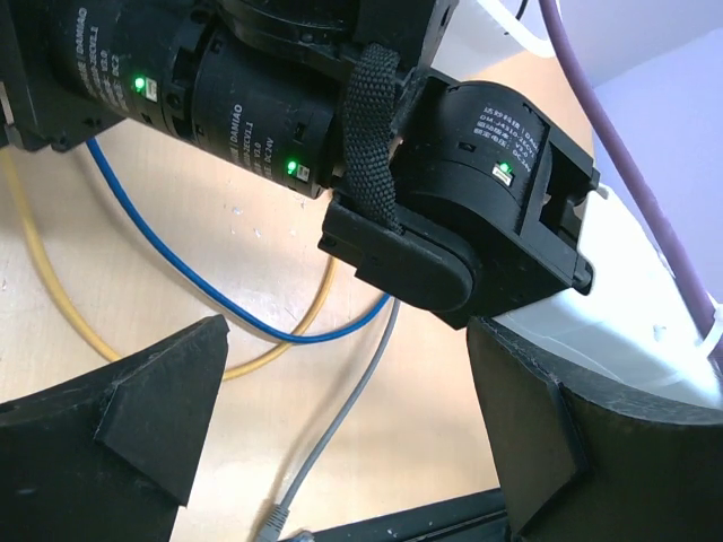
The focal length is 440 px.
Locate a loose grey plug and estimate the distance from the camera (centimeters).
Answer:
(275,519), 30.8 centimeters

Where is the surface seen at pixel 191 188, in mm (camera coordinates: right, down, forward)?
(-122, -63, 311)

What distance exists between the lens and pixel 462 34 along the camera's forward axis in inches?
15.29

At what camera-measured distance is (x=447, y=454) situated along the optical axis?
1.435 ft

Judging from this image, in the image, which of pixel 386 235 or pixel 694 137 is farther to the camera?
pixel 694 137

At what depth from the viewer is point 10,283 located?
0.238 metres

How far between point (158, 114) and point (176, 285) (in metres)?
0.165

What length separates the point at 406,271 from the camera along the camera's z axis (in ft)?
0.463

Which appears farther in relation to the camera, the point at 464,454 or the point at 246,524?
the point at 464,454

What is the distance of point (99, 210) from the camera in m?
0.271

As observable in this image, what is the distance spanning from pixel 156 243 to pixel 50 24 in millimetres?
151

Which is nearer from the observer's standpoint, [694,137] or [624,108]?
[694,137]

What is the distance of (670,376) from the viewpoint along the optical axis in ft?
0.557

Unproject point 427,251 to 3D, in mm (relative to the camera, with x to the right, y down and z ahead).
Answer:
(19, -8, 131)

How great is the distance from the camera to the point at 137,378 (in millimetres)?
93

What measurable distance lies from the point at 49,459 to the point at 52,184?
247 mm

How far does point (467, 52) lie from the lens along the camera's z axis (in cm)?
41.2

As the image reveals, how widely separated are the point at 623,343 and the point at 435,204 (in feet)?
0.302
